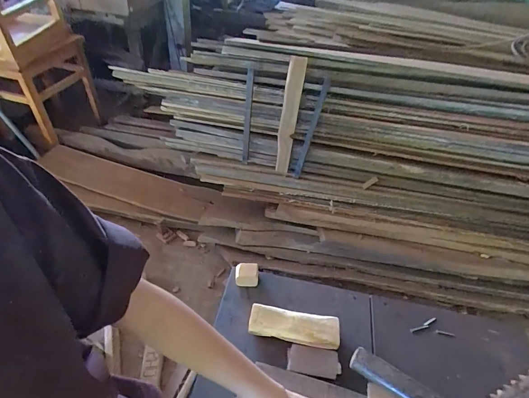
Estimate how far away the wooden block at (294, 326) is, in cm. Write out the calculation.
Edge pixels: (249, 319), (340, 334)
Physical size ≈ 18.3 cm
Size in the image = √((340 − 249)² + (334 − 319)²) = 92 px
Focal length ≈ 320 px
Depth = focal length × physical size ÷ size in the image = 320 × 18.3 ÷ 92 = 63.7 cm
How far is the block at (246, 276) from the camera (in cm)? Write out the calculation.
Edge pixels: (246, 263), (246, 287)
Physical size ≈ 5.4 cm
Size in the image = 287 − 263 = 24 px
Depth = focal length × physical size ÷ size in the image = 320 × 5.4 ÷ 24 = 72.0 cm
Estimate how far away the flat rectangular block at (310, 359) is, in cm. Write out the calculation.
Edge pixels: (287, 357), (341, 366)
Physical size ≈ 10.4 cm
Size in the image = √((341 − 287)² + (366 − 357)²) = 55 px
Depth = focal length × physical size ÷ size in the image = 320 × 10.4 ÷ 55 = 60.5 cm
